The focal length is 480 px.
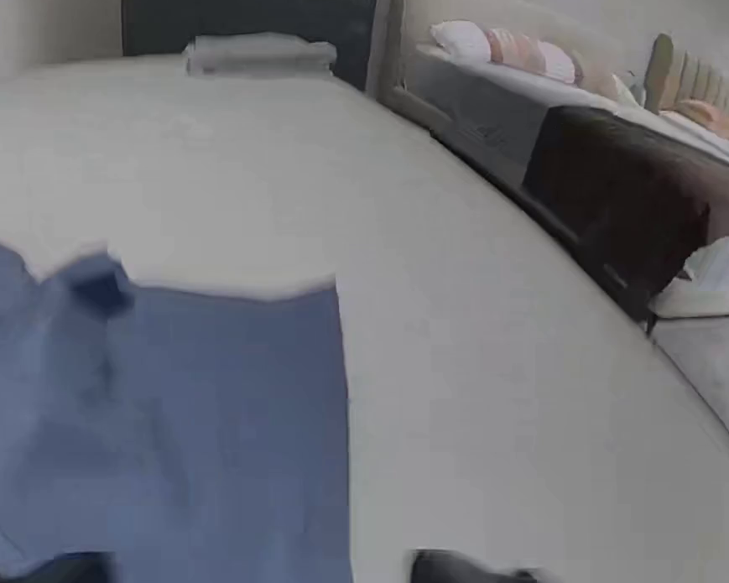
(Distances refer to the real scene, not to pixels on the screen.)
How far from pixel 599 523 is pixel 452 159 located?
47.2 centimetres

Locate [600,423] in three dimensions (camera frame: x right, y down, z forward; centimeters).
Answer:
(14.0, 7.1, 25.3)

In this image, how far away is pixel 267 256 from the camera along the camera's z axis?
316 millimetres

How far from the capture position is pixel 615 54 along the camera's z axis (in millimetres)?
2996

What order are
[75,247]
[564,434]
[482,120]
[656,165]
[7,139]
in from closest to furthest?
[564,434], [75,247], [7,139], [656,165], [482,120]

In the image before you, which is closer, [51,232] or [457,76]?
[51,232]

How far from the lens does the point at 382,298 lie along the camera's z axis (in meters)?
0.302

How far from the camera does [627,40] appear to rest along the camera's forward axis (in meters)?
3.170

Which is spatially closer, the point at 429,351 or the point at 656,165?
the point at 429,351

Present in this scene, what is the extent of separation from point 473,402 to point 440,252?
152mm

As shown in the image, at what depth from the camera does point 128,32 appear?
7.174ft

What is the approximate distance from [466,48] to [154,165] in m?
2.377

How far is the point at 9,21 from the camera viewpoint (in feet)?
6.029

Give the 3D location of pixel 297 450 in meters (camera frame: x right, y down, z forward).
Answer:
(-0.027, 0.067, 0.191)

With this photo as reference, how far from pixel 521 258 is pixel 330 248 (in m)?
0.165

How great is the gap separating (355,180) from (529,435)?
302 millimetres

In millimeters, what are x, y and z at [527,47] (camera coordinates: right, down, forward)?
(973, -1390, 2456)

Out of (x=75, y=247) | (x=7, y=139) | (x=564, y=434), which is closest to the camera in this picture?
(x=564, y=434)

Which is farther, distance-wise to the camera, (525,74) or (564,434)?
(525,74)

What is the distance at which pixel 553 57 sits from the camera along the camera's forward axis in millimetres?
2521

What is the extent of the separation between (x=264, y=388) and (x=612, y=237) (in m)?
1.380

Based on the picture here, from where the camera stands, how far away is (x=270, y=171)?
17.45 inches

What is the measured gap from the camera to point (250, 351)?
9.07 inches
